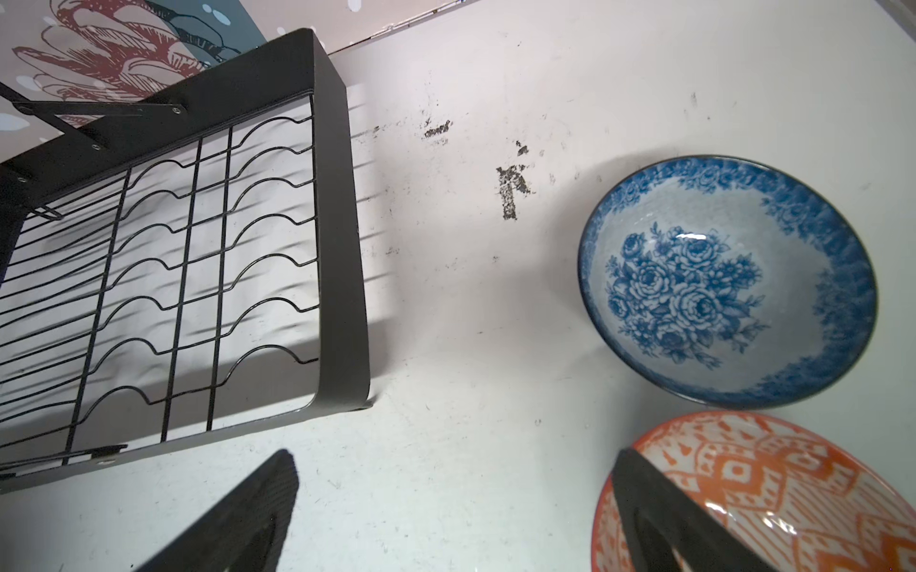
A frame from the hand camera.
(1) Trimming one side off the image so that the orange-white patterned bowl at column 793, row 486 stays in, which side goes, the right or left?
Solution: Left
(2) If the camera turned away from the blue-white floral bowl at column 724, row 281 by mistake, from which edge of the view would the blue-white floral bowl at column 724, row 281 leave, left or right?
Solution: Right
